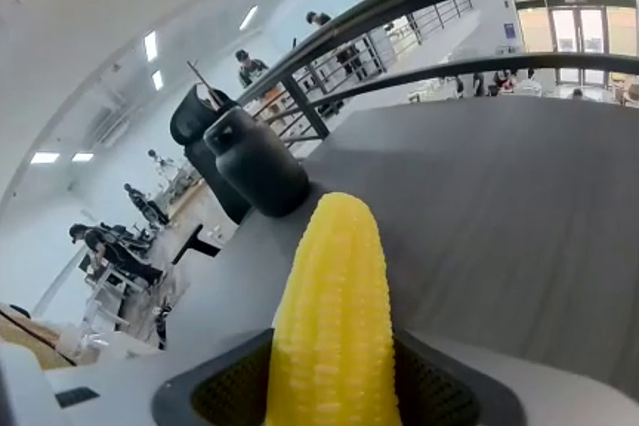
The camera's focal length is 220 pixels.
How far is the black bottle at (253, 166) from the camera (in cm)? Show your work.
Real size ≈ 10.3 cm
Edges: (233, 185), (282, 140)
Size in pixels = √((282 − 233)² + (185 − 140)²) = 67 px
Depth = focal length × real size / size in pixels = 220 × 10.3 / 67 = 33.8 cm
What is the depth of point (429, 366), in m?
0.062
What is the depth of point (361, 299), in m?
0.087
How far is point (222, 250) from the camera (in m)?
0.400
